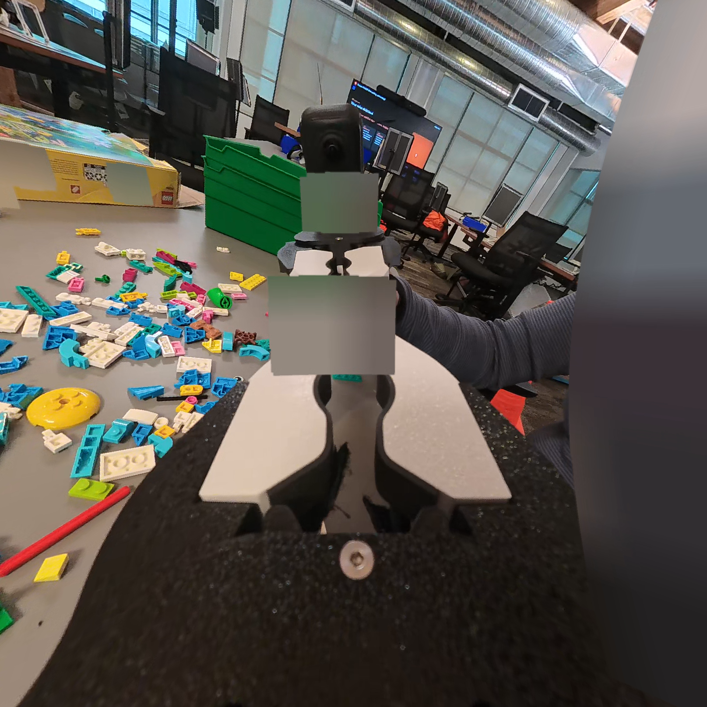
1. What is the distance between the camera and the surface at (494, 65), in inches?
181.8in
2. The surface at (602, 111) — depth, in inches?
163.8in
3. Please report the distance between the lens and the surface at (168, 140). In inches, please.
77.2in
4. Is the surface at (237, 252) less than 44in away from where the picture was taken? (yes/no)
yes
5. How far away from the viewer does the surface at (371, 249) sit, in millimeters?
209mm
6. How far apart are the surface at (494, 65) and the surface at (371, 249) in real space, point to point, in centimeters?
660.3cm
